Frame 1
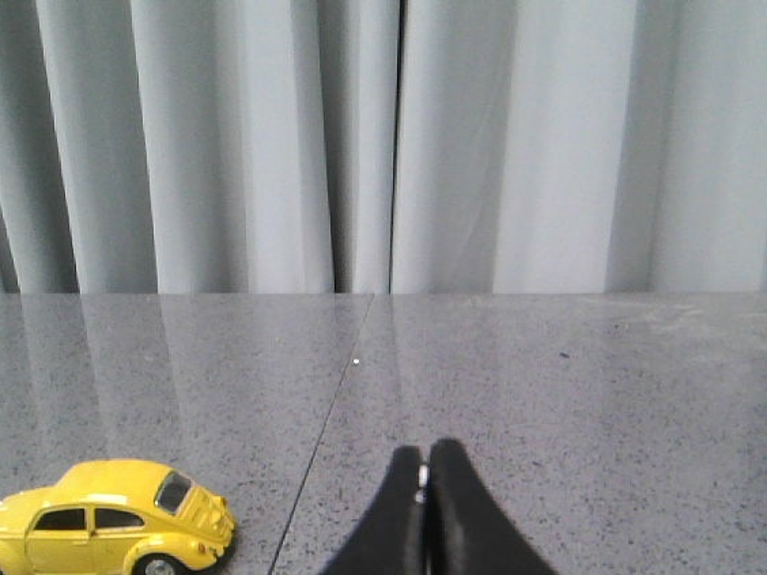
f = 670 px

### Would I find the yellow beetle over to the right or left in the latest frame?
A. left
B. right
A. left

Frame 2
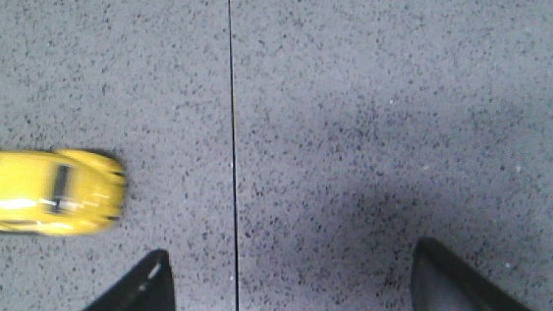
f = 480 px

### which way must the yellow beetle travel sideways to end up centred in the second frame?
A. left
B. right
B. right

